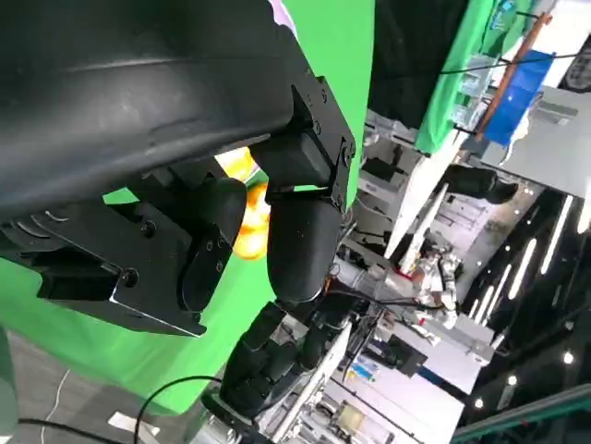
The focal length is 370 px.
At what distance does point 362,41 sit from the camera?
0.540 meters

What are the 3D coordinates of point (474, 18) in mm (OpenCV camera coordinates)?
(393, -466, 813)

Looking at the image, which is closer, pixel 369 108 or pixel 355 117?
pixel 355 117

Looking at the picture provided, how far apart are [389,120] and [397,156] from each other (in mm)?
3625

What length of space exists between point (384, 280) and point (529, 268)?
9.970ft

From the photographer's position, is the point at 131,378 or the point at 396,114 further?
the point at 396,114

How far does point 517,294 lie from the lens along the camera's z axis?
5300 mm

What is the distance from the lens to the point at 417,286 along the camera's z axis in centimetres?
355.2

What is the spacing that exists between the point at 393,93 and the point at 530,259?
17.291 feet

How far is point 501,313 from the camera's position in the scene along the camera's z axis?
17.699ft

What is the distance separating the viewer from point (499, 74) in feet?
3.316

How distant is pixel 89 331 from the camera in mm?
340

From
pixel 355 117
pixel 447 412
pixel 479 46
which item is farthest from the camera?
pixel 447 412

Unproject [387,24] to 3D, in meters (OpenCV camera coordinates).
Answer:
(0.225, -0.516, 0.934)

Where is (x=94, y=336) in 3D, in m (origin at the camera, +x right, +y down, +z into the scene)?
(-0.199, 0.109, 0.348)

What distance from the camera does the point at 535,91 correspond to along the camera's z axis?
0.975 metres

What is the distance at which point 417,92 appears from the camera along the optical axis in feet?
3.409

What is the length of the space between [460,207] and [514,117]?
4756mm

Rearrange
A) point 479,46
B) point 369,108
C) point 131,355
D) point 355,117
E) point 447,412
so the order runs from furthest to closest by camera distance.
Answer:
point 447,412 > point 369,108 > point 479,46 > point 355,117 > point 131,355

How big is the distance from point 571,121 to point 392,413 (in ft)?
11.888

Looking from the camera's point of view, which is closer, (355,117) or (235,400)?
(235,400)

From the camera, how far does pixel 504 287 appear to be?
5418mm

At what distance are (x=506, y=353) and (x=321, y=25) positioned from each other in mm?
5995
